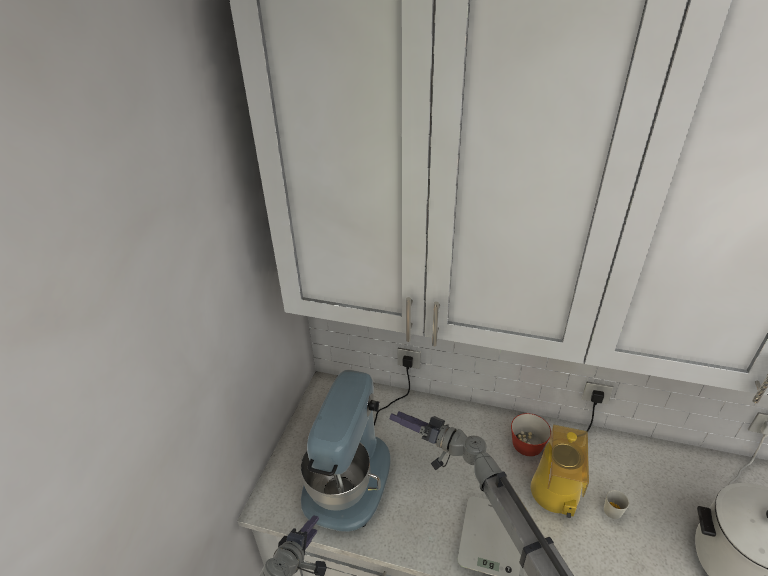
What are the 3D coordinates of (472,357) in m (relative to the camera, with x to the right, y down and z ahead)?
(0.304, 0.238, 1.812)

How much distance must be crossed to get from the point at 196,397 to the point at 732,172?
122.5 centimetres

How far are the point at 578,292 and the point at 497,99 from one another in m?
0.460

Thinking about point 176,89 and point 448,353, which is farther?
point 448,353

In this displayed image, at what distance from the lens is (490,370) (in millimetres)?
1825

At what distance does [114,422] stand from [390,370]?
109.4cm

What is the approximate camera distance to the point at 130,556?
3.697 ft

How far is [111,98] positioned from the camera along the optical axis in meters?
0.891

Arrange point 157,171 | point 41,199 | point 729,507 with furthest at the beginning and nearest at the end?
point 729,507 → point 157,171 → point 41,199

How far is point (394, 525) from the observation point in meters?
1.576

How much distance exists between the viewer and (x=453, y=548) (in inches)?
59.76

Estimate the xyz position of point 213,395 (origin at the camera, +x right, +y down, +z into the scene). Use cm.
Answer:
(-43.9, 27.7, 136.1)

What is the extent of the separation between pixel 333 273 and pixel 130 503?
2.209 ft

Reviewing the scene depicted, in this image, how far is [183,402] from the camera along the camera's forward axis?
1.234 m

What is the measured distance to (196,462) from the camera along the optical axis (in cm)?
132.9

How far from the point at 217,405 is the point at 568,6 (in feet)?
3.899

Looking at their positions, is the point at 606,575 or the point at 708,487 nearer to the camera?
the point at 606,575

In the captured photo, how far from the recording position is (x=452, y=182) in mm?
1092

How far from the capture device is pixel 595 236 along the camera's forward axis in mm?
1076

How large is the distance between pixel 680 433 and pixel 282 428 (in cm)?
134.5

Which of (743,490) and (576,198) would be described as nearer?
(576,198)

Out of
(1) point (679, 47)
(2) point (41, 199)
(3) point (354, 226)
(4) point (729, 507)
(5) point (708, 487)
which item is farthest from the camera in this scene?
(5) point (708, 487)

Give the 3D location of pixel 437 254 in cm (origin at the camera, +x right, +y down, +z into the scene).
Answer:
(12.2, -7.7, 120.8)
